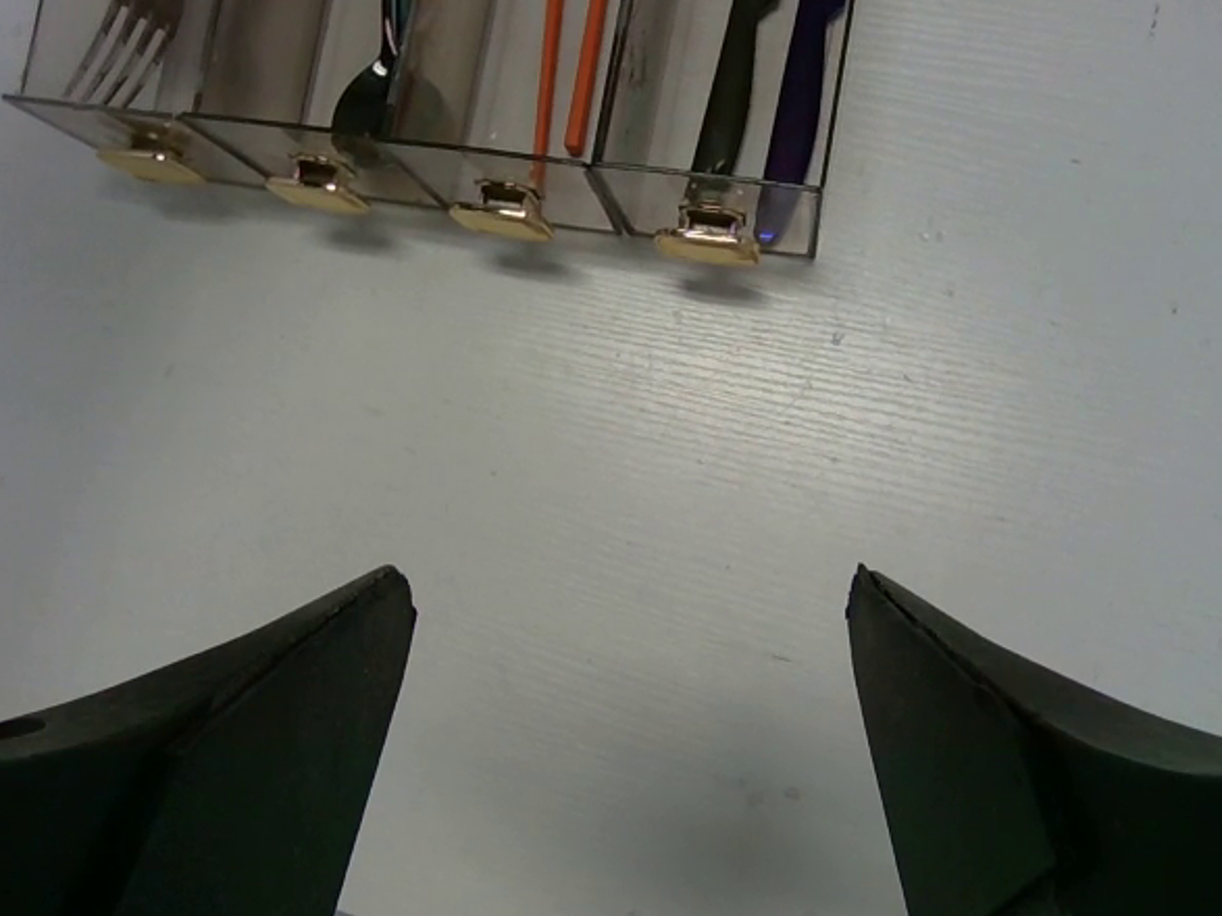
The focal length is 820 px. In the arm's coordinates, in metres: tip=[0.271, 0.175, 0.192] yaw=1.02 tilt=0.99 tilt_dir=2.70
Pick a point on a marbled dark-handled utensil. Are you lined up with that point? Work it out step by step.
Marbled dark-handled utensil: at (794, 142)
Where the gripper would land if lowered straight down: (721, 583)
Error right in the picture ~ 0.031 m
Error up in the picture ~ 0.177 m
Picture right, in the arm's axes = (cos(yaw), sin(yaw)) = (cos(1.02), sin(1.02)) = (0.523, 0.852)
Picture up, in the arm's axes = (-sin(yaw), cos(yaw)) = (-0.852, 0.523)
Move = error right * picture right + error up * picture up = 0.031 * (0.523, 0.852) + 0.177 * (-0.852, 0.523) = (-0.135, 0.119) m
Goal = tip + move = (0.271, 0.175) + (-0.135, 0.119) = (0.136, 0.294) m
Length of the move = sqrt((-0.135)**2 + 0.119**2) = 0.180 m
Lined up (within 0.02 m)? 0.180 >= 0.02, so no
